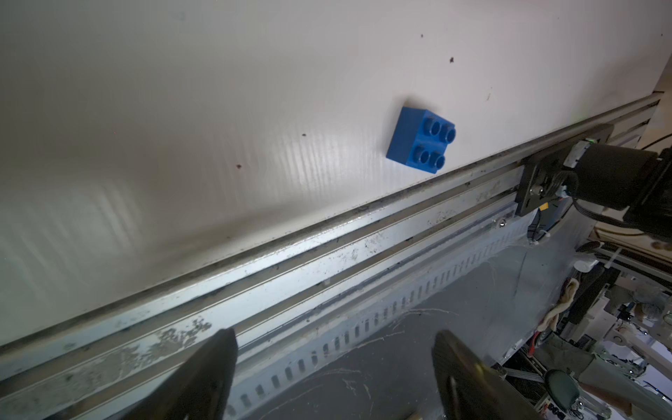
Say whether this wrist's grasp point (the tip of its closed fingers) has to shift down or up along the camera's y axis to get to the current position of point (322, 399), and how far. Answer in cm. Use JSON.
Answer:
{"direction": "down", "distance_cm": 12.1}

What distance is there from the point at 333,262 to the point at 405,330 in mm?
144

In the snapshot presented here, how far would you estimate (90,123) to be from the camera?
0.274ft

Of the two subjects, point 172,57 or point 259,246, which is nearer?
point 172,57

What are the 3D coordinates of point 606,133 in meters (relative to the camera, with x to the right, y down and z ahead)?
(0.361, -0.094, 0.309)

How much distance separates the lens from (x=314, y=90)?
0.382 ft

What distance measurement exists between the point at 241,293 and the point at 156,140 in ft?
0.287

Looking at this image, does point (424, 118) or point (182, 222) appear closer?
point (182, 222)

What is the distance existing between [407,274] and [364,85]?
0.519ft

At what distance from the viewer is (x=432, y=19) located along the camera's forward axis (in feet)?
0.436

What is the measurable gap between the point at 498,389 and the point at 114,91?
0.151m

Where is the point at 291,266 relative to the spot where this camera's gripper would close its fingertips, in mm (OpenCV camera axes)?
(-27, -16, 55)

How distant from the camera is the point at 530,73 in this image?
0.639 ft

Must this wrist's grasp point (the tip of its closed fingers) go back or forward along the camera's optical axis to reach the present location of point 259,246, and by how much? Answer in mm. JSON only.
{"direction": "forward", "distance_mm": 42}

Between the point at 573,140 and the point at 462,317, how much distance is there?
0.245m

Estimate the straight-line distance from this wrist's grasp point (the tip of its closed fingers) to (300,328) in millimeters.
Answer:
87

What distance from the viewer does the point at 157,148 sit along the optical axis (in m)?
0.095

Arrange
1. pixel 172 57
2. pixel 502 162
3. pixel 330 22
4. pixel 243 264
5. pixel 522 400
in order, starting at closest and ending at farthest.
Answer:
pixel 522 400 → pixel 172 57 → pixel 330 22 → pixel 243 264 → pixel 502 162

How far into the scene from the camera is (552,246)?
0.406 meters

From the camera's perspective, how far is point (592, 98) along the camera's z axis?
0.271 m

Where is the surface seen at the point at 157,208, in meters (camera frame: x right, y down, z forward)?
(-0.078, 0.000, 0.104)

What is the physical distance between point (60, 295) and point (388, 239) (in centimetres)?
18.3

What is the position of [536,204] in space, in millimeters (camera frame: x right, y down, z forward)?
(244, -5, 281)

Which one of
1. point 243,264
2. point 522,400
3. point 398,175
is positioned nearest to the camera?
point 522,400

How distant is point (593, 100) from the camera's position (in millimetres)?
275

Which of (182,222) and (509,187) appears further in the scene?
(509,187)

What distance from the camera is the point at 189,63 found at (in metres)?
0.090
